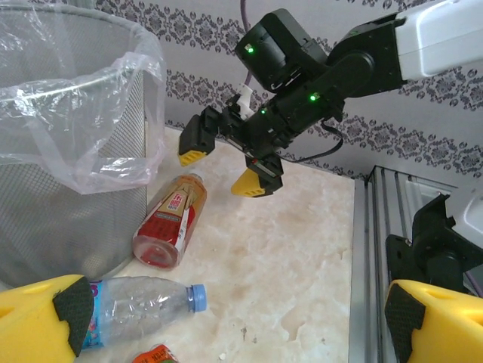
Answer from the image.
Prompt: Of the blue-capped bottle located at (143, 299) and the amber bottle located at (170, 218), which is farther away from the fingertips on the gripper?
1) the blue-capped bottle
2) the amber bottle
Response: 2) the amber bottle

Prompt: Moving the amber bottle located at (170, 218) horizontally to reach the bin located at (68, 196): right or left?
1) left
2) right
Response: 1) left

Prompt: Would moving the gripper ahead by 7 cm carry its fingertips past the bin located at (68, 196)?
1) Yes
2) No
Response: 2) No

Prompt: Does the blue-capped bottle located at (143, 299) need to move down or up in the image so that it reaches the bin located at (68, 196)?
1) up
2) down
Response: 1) up

